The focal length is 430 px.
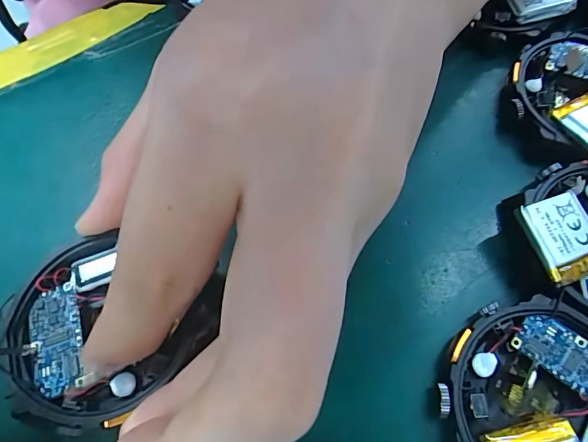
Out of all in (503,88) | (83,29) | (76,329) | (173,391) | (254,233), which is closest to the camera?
(254,233)

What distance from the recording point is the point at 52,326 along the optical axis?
0.393 feet

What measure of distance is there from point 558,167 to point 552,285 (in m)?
0.040

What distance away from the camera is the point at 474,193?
0.144 metres

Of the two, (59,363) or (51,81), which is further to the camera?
(51,81)

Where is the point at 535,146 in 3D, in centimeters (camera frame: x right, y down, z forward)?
(8.0, -2.5, 13.5)

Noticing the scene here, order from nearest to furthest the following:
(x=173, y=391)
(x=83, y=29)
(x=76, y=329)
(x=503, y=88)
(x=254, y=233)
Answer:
(x=254, y=233)
(x=173, y=391)
(x=76, y=329)
(x=503, y=88)
(x=83, y=29)

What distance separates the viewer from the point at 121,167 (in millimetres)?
116

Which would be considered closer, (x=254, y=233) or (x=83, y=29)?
(x=254, y=233)

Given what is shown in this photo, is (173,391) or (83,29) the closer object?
(173,391)

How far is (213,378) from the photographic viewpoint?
0.228 feet

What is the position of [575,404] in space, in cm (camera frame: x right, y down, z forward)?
(7.2, 4.7, 10.7)

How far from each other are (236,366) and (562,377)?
0.089 m

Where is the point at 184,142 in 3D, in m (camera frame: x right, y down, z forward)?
(-0.018, -0.013, 0.071)

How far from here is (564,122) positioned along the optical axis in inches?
5.10

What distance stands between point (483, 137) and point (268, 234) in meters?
0.109

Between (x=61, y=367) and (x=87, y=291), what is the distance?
2.0 cm

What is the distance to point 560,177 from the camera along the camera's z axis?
0.413 ft

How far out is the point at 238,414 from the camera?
0.207 feet

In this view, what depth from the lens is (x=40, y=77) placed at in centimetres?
16.2

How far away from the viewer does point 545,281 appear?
4.39 inches

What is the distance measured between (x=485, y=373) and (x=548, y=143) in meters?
0.076

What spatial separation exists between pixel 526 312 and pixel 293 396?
3.11 inches
